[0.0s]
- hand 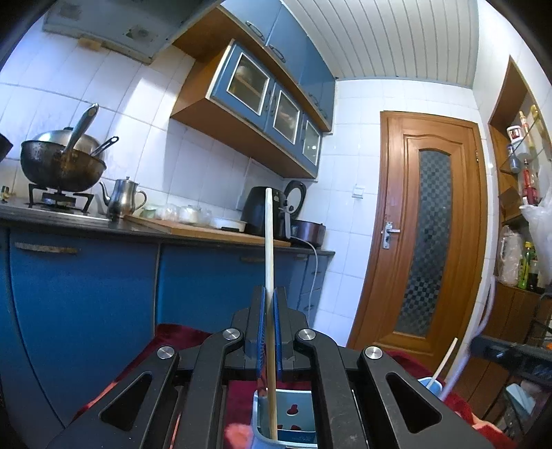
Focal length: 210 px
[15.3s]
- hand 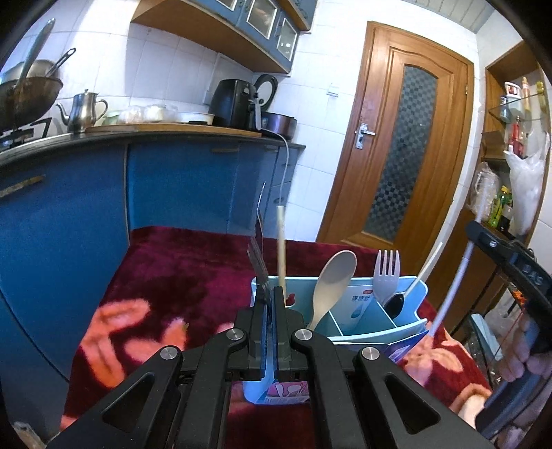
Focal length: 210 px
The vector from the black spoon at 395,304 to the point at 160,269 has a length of 32.1 centimeters.
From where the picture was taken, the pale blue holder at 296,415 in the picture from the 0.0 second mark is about 13.9 centimeters away.
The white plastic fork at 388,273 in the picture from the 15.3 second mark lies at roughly 18.0 centimeters from the camera.
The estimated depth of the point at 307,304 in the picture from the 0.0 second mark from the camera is 128.3 centimeters.
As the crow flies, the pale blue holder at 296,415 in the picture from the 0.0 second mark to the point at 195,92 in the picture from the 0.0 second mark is 106.9 centimeters.
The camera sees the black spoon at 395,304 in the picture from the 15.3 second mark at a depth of 19.5 centimeters.
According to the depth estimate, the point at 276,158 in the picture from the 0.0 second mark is 130.7 centimeters from the camera.
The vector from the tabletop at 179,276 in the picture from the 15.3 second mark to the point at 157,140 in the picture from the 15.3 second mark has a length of 34.0 centimeters.
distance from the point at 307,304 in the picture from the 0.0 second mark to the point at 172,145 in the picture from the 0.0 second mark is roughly 119.2 centimeters
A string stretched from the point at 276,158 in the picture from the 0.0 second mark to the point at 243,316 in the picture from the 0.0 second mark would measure 132.5 centimeters.
